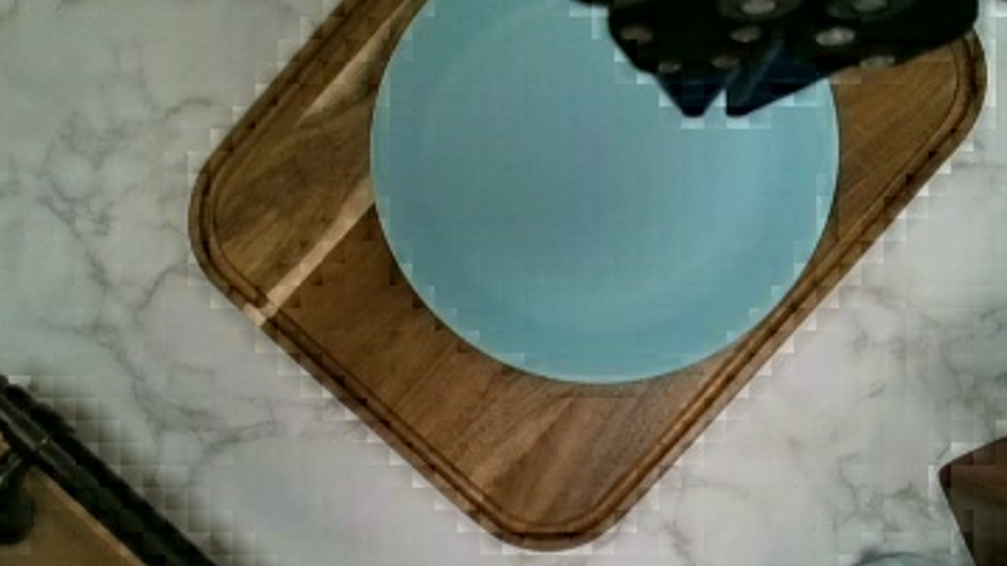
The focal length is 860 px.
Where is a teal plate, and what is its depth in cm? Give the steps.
Location: (604, 225)
Endpoints: (374, 125), (801, 270)
Apparent size = √((801 − 374)² + (270 − 125)²) = 451 px
Actual size ≈ 24.5 cm
Depth = focal length × actual size ÷ apparent size = 860 × 24.5 ÷ 451 = 46.7 cm
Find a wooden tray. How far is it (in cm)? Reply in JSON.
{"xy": [545, 452], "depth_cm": 48.8}
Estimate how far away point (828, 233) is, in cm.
47.9
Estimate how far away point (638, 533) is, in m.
0.492
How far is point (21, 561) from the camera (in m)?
0.403
